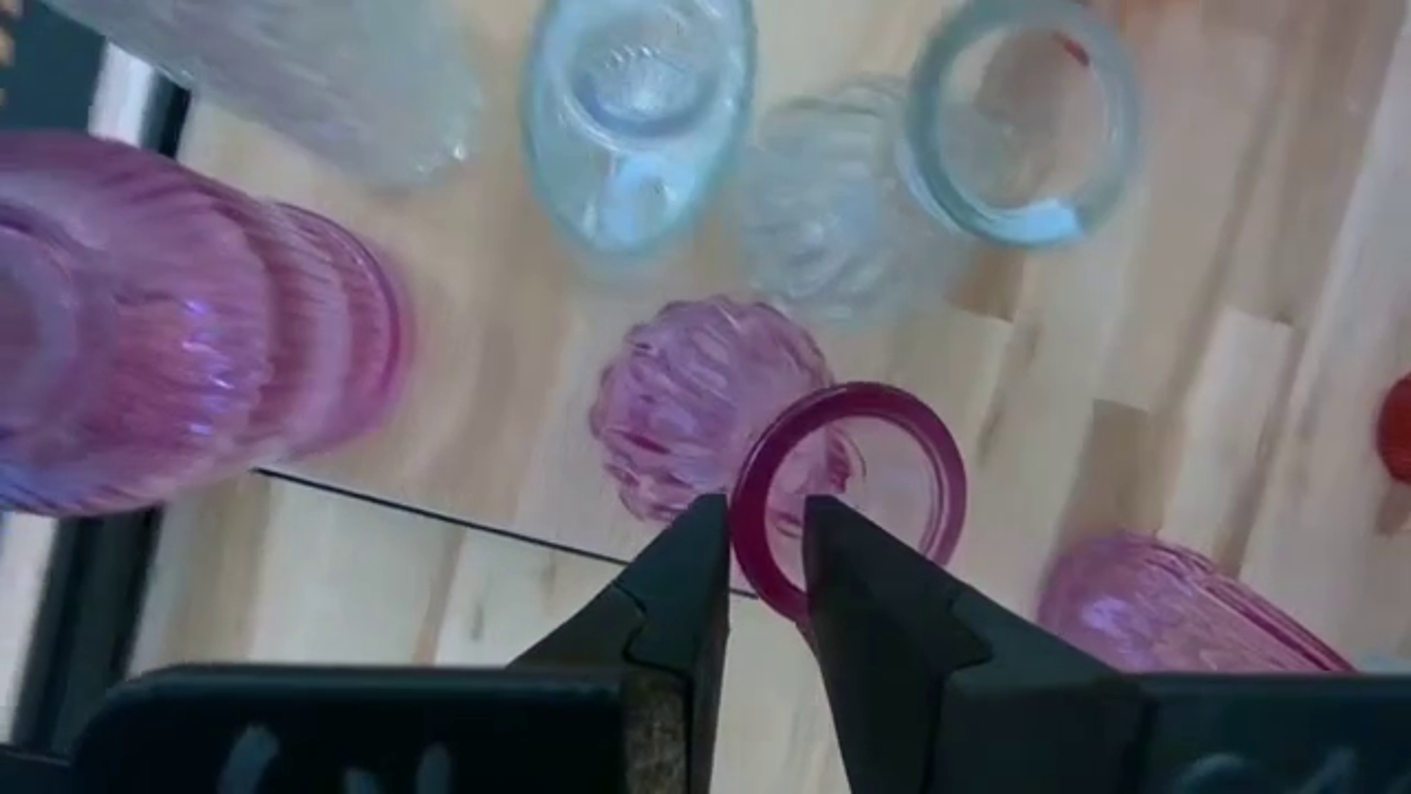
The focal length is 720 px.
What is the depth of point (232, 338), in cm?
11.7
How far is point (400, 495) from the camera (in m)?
0.203
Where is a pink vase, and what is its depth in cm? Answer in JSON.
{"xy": [208, 340], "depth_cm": 11.3}
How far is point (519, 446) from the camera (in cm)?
20.7
